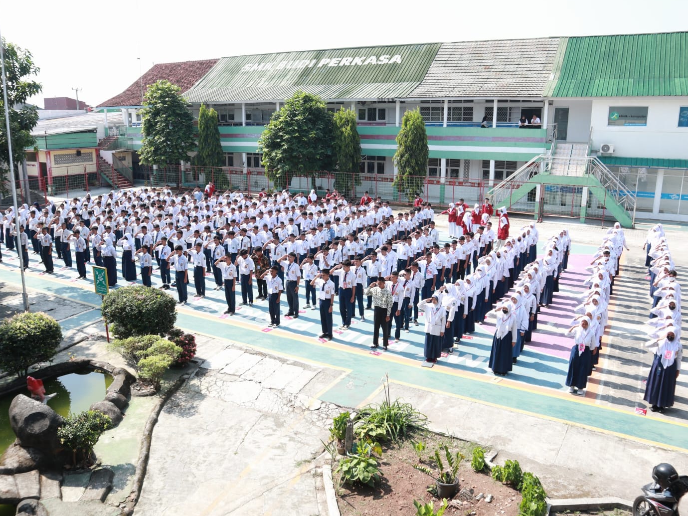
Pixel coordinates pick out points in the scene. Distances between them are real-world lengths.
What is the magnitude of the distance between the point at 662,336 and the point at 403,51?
88.5 ft

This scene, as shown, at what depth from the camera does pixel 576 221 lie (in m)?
24.5

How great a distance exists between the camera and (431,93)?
28.2 m

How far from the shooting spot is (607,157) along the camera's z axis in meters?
25.5

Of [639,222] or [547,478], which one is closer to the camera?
[547,478]

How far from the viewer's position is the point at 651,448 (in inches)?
302

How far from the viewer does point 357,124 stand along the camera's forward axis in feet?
101

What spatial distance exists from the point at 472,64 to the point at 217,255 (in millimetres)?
20538

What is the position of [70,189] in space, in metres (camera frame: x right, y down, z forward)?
(-15.47, -3.87, 32.07)

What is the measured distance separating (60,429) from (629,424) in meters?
7.72

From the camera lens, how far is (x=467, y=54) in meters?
30.6

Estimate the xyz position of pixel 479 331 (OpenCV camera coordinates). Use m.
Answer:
(2.84, 1.53, 12.10)

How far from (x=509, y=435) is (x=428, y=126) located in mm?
22753

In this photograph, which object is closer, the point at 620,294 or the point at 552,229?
the point at 620,294

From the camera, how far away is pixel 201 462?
7.32 meters

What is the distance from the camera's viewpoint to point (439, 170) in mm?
30131

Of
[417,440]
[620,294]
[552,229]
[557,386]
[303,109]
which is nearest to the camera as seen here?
[417,440]

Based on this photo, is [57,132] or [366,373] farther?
[57,132]

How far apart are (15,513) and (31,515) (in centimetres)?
47

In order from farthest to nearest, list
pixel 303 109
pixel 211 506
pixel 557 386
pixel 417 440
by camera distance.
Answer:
pixel 303 109 → pixel 557 386 → pixel 417 440 → pixel 211 506

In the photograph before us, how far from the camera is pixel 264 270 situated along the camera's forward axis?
13771 mm

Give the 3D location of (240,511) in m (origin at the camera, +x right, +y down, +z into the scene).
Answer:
(-1.17, 2.85, 6.41)

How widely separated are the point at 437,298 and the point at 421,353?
1.25 meters
